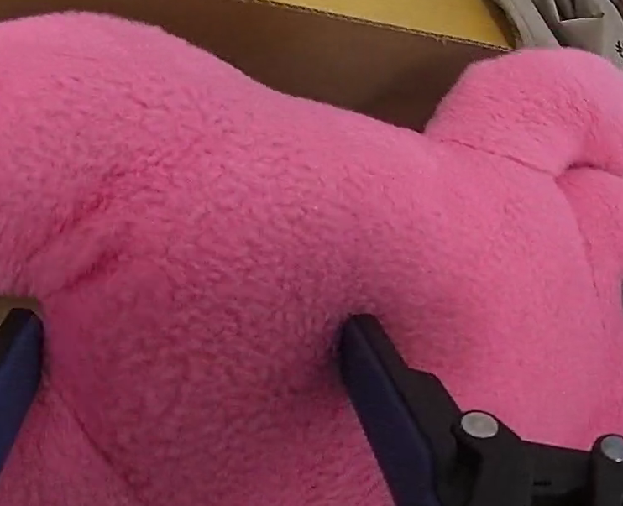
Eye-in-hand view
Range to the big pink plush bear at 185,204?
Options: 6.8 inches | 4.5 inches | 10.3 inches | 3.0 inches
4.5 inches
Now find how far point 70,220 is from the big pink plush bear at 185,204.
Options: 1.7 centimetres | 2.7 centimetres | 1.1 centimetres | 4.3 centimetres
2.7 centimetres
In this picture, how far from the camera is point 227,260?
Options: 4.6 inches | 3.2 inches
4.6 inches
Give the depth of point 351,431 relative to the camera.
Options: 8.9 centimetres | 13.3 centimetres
13.3 centimetres
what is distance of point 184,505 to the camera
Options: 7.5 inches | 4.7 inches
4.7 inches
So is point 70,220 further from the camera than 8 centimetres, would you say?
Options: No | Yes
Yes
